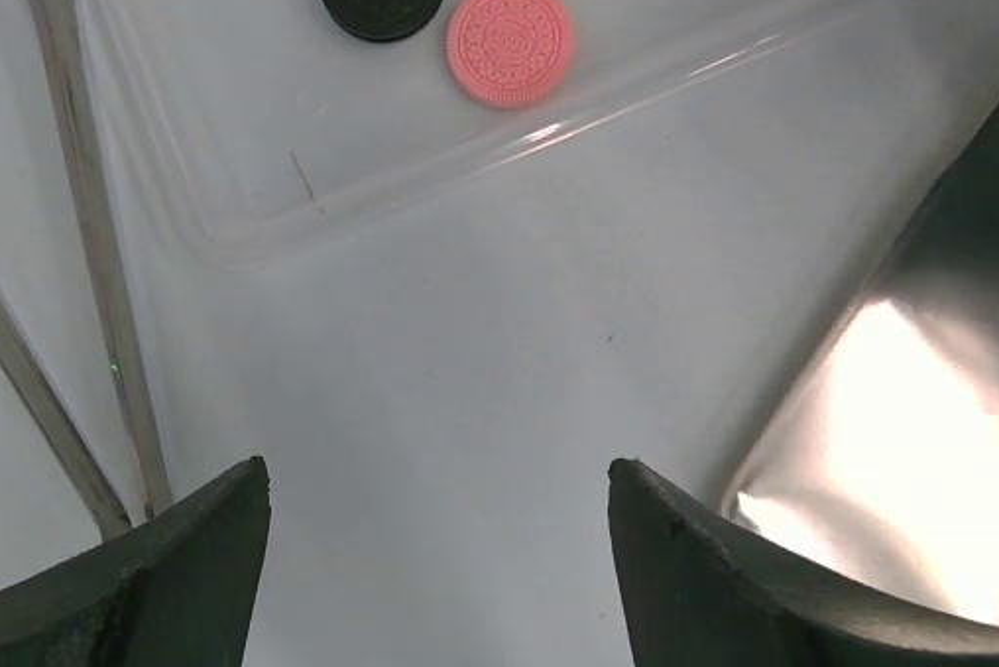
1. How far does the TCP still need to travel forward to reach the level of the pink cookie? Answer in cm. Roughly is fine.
roughly 18cm
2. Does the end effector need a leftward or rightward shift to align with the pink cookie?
right
